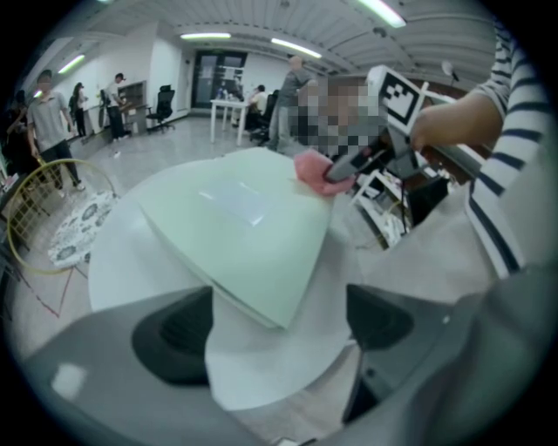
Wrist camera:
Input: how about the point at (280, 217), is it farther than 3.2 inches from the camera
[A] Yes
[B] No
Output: [A]
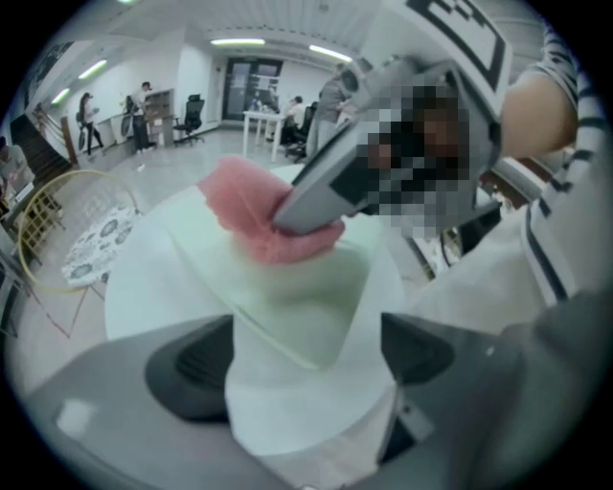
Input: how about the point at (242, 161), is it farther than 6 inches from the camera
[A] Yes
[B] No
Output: [B]
